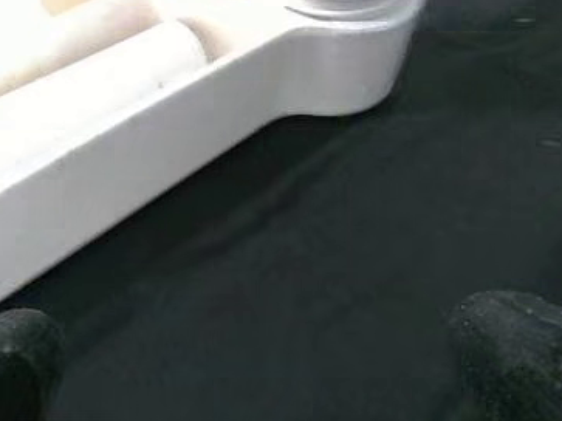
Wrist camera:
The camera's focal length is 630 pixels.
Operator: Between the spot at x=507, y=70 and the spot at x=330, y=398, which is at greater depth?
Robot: The spot at x=507, y=70.
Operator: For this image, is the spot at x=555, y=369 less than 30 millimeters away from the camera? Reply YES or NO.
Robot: NO.
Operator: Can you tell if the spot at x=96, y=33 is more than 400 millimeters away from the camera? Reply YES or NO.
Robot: NO.
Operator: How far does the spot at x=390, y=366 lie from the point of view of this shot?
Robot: 163 millimeters.
